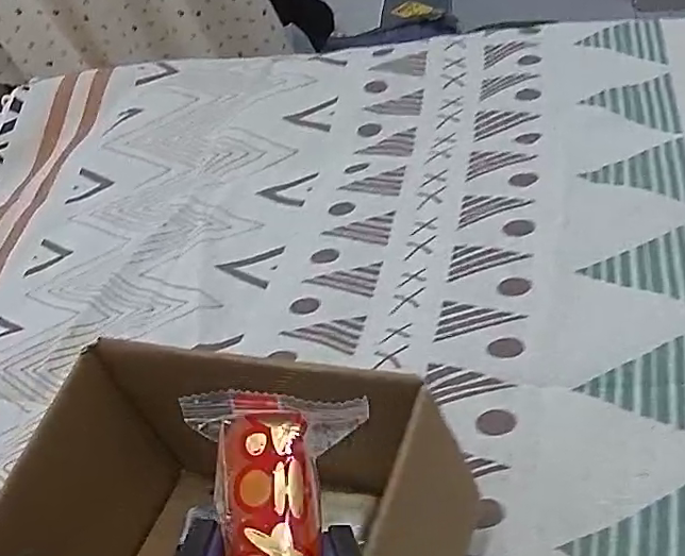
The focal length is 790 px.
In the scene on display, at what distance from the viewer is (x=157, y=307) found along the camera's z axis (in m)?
0.501

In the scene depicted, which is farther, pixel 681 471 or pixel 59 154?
pixel 59 154

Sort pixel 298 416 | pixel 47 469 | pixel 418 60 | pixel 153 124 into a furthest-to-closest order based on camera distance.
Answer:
1. pixel 153 124
2. pixel 418 60
3. pixel 47 469
4. pixel 298 416

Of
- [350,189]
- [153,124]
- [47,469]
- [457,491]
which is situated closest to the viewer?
[457,491]

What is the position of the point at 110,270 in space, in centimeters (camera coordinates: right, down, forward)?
(-16.9, -0.7, 56.3)

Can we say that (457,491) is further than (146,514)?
No

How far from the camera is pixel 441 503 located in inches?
10.46

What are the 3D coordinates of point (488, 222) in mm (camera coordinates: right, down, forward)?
(88, -34, 471)

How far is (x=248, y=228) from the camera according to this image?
0.545 metres

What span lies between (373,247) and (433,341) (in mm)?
104

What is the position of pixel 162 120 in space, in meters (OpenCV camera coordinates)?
(-0.158, -0.142, 0.685)

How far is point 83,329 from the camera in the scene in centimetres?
51.2

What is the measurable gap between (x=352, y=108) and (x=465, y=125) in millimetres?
103

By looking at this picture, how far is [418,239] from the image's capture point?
0.484m

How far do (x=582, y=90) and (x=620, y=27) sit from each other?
9.8 centimetres

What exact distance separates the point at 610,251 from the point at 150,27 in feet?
2.160

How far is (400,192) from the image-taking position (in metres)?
0.524

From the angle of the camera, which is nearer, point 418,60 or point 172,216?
point 172,216

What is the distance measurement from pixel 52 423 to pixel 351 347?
0.178 m

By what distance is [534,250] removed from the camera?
442mm

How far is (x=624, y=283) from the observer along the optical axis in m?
0.405

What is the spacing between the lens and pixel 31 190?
2.236 feet

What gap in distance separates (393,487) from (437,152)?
0.346 meters
